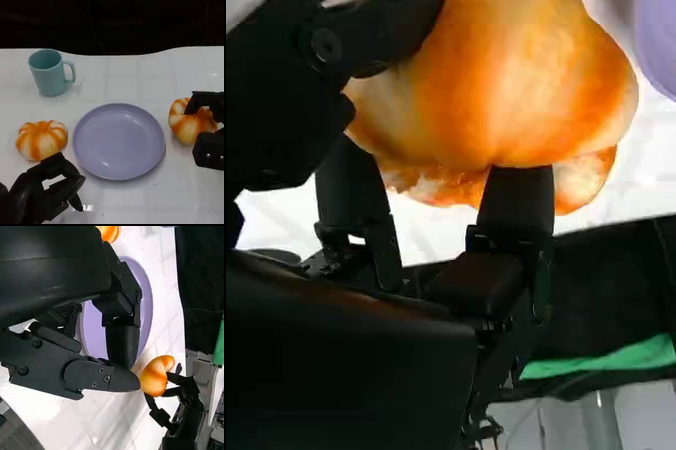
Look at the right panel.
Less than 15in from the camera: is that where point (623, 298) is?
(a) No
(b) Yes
(a)
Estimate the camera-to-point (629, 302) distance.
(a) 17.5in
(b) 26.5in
(b)
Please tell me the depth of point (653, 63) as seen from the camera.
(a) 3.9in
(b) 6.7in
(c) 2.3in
(b)
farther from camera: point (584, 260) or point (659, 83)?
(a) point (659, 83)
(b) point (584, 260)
(b)
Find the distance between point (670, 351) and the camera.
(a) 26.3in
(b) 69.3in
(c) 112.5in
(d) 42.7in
(a)
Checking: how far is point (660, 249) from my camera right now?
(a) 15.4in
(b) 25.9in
(b)
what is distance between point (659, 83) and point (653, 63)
0.4in
